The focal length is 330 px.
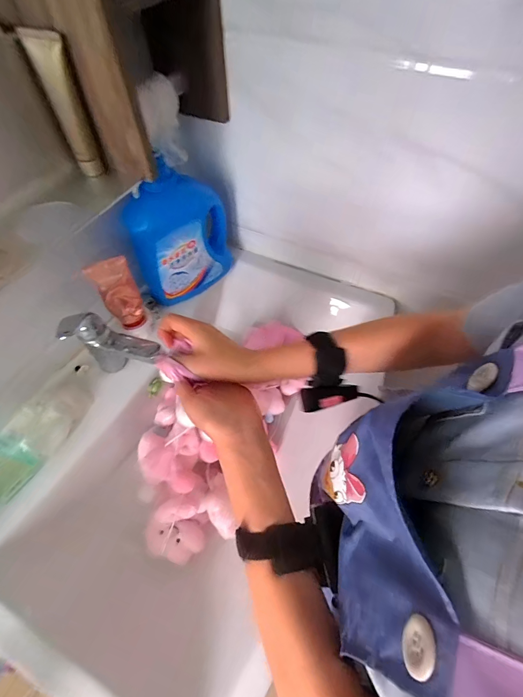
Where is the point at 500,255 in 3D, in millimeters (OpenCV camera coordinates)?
(364, -142, 501)

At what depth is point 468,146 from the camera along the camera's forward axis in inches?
15.88

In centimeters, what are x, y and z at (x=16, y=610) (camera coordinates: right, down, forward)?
(-29.6, 31.7, 39.7)

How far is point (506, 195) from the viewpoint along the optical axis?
0.436 m

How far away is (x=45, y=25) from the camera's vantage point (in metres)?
0.323

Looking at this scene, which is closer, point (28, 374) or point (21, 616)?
point (21, 616)

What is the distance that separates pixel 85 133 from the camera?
1.300 ft

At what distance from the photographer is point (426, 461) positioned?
0.751 feet

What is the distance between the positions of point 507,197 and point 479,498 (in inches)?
17.35

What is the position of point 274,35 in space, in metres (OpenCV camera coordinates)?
(0.016, -0.382, 0.400)

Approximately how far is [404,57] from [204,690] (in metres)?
0.780

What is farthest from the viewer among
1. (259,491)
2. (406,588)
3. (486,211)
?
(486,211)

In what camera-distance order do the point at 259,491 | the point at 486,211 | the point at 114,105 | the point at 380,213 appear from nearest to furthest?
1. the point at 259,491
2. the point at 114,105
3. the point at 486,211
4. the point at 380,213

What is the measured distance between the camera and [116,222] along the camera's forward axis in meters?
0.513

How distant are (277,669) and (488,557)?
197 mm

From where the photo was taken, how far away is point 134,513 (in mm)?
541

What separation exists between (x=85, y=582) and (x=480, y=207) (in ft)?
2.480

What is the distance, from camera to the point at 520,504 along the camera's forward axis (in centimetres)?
15.2

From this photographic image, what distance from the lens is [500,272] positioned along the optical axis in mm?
519

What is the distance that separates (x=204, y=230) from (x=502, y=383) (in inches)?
20.22

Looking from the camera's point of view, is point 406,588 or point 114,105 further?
point 114,105

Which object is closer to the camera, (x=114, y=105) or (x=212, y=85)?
(x=114, y=105)

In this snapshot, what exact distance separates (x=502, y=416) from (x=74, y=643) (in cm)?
51.7
